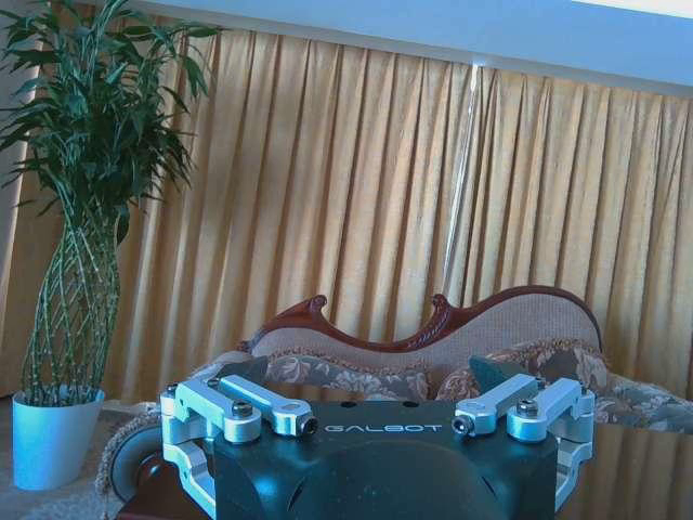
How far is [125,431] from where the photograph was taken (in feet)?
3.404

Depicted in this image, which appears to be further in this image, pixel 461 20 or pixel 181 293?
pixel 181 293

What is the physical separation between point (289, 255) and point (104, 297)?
101.4 cm

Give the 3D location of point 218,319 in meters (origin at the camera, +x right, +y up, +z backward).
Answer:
(-0.770, -0.316, -2.523)

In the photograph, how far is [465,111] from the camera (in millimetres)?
2544

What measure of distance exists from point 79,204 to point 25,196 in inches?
38.49

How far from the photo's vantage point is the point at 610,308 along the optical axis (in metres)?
2.613

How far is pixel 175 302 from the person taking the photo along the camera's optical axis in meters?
2.462

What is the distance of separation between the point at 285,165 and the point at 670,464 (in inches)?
88.54

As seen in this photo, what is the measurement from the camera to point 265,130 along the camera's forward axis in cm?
250.5

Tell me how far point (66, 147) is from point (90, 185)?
0.536ft

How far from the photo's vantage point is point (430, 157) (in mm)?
2533

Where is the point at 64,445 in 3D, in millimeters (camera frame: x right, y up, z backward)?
(-1156, -733, -1722)

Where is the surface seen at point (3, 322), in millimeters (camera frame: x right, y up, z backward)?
(-1959, -322, -2405)

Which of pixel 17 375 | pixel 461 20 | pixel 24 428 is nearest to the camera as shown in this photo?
pixel 24 428

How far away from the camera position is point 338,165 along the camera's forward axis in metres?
2.522

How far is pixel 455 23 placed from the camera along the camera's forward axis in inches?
80.88

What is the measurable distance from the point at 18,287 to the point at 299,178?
1722 millimetres

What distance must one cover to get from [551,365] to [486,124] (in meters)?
1.521

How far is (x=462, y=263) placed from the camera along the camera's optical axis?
2544mm

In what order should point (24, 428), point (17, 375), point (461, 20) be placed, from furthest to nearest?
point (17, 375), point (461, 20), point (24, 428)

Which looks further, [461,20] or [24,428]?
[461,20]
